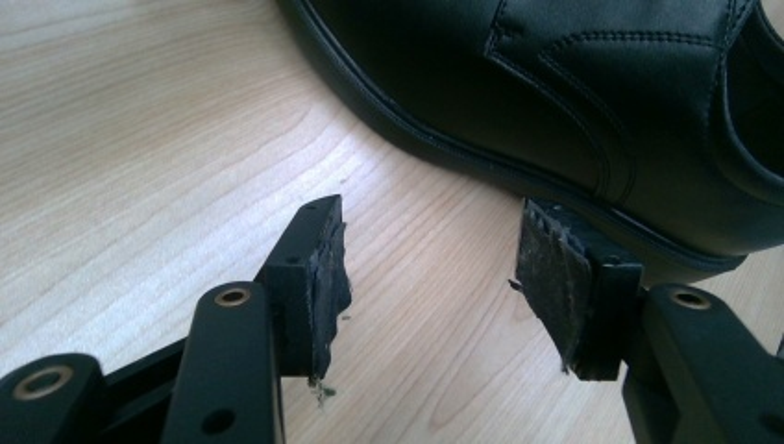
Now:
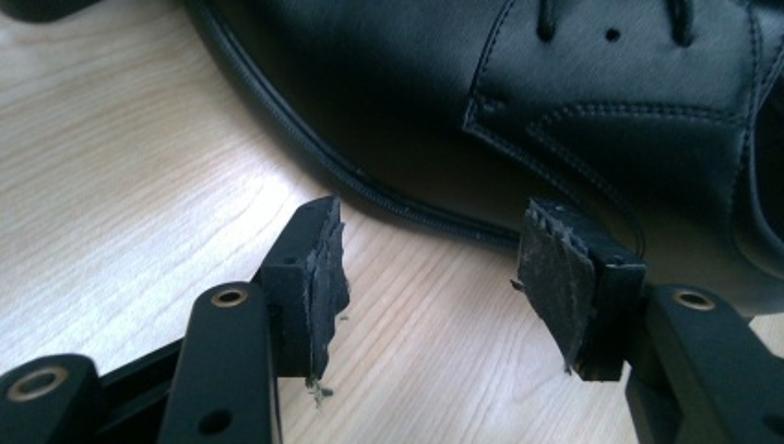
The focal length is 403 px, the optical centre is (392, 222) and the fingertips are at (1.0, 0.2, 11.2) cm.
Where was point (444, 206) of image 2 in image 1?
[465, 135]
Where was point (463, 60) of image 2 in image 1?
out of view
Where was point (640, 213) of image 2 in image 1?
[631, 132]
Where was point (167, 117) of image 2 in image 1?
[233, 47]
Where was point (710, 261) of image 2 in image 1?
[694, 184]
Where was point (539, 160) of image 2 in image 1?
[547, 83]
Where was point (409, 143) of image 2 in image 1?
[438, 72]
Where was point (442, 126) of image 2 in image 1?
[467, 55]
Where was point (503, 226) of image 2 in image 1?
[516, 157]
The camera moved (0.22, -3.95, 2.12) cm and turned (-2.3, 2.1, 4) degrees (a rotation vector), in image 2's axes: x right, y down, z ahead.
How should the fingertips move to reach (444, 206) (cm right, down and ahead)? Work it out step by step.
In image 1: (465, 135)
Lens distortion: small
With the camera's turn undone = (465, 135) rotated by (2.3, -2.1, -4) degrees = (444, 114)
Parallax in y = 114 − 206 = -92 px
Pixels from centre = 114 − 222 = -108 px
Depth = (focal length × move down − pixels from centre × move ahead) ÷ parallax = (403 × (-3.95) − (-108) × 2.12) ÷ (-92) = (-1591.85 − (-228.96)) ÷ (-92) = -1362.89 ÷ (-92) = 14.8 cm
Right of the camera = (x − centre x) × depth ÷ focal length = (444 − 392) × 14.8 ÷ 403 = 1.9 cm
Down from the camera = (y − centre y) × depth ÷ focal length = (206 − 222) × 14.8 ÷ 403 = -0.6 cm
Offset = (right, down, depth) − fingertips = (1.9, -0.6, 14.8) − (1.0, 0.2, 11.2) = (0.9, -0.8, 3.6) cm
Would the fingertips close on that exact spot? no
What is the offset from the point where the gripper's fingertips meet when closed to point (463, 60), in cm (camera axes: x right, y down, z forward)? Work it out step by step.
In image 1: out of view, so can't triangulate
Depth by eye ≈ 12.1 cm
Right of the camera = (x − centre x) × depth ÷ focal length = (463 − 392) × 12.1 ÷ 403 = 2.1 cm
Down from the camera = (y − centre y) × depth ÷ focal length = (60 − 222) × 12.1 ÷ 403 = -4.9 cm
Offset = (right, down, depth) − fingertips = (2.1, -4.9, 12.1) − (1.0, 0.2, 11.2) = (1.1, -5.1, 0.9) cm
Would the fingertips close on that exact spot? no
